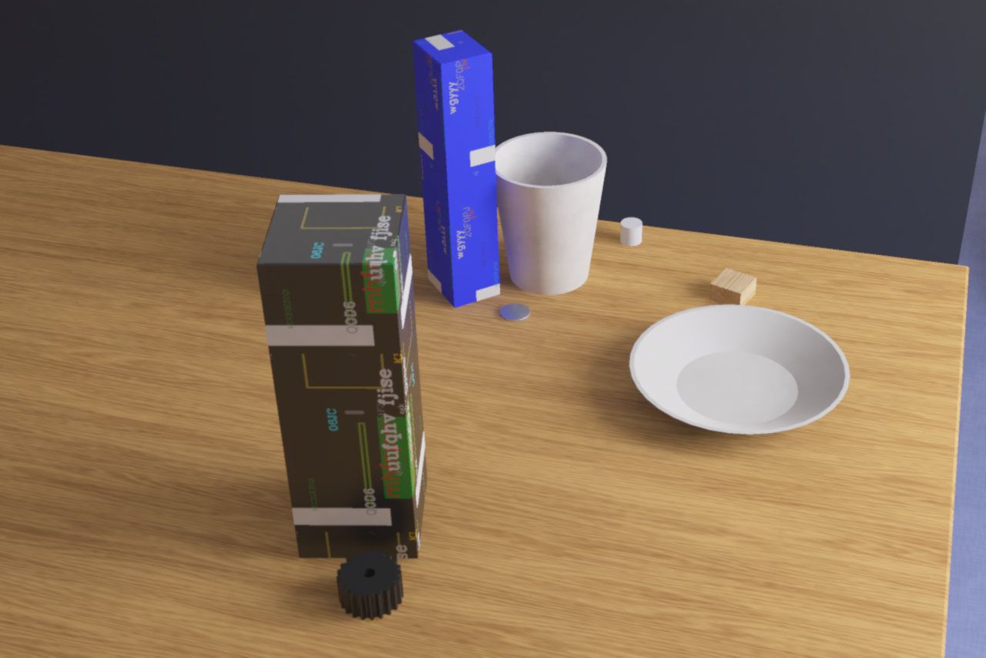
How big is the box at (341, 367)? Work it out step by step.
Actual span ≈ 21.6 cm
Opposite edges: (328, 195), (355, 552)
Apparent span = √((355 - 328)² + (552 - 195)²) = 358 px
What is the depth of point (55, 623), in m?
0.831
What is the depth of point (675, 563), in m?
0.855
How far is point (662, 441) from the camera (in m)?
0.948
